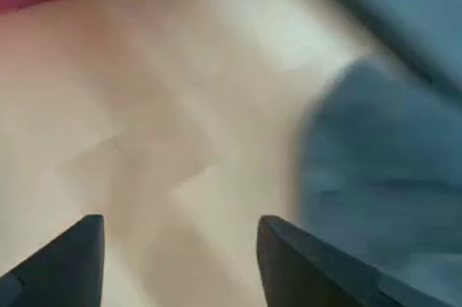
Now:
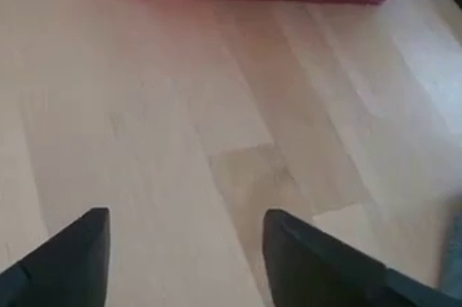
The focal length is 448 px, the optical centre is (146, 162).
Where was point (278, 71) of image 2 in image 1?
[113, 59]
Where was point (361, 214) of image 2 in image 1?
[215, 173]
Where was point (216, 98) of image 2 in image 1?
[57, 105]
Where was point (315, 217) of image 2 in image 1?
[173, 189]
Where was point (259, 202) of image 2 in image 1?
[119, 193]
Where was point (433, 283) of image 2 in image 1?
[288, 213]
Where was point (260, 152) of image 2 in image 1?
[110, 144]
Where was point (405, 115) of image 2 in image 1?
[239, 67]
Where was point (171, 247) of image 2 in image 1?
hidden
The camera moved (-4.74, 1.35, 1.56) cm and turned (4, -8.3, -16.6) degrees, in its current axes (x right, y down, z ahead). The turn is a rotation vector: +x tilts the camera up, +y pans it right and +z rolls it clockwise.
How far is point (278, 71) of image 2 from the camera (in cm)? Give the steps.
In image 1: (113, 59)
Lens distortion: small
Corrected for the turn = (113, 59) rotated by (-4, 8.3, 16.6) degrees = (203, 95)
Parallax in x = 203 − 278 = -75 px
Pixels from centre = 203 − 146 = 57 px
Depth = (focal length × move right − pixels from centre × move ahead) / parallax = (448 × (-4.74) − 57 × 1.56) / (-75) = (-2123.52 − 88.92) / (-75) = -2212.44 / (-75) = 29.5 cm
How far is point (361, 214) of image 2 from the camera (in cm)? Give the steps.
In image 1: (215, 173)
Lens distortion: small
Corrected for the turn = (215, 173) rotated by (-4, 8.3, 16.6) degrees = (272, 235)
Parallax in x = 272 − 361 = -89 px
Pixels from centre = 272 − 146 = 126 px
Depth = (focal length × move right − pixels from centre × move ahead) / parallax = (448 × (-4.74) − 126 × 1.56) / (-89) = (-2123.52 − 196.56) / (-89) = -2320.08 / (-89) = 26.1 cm
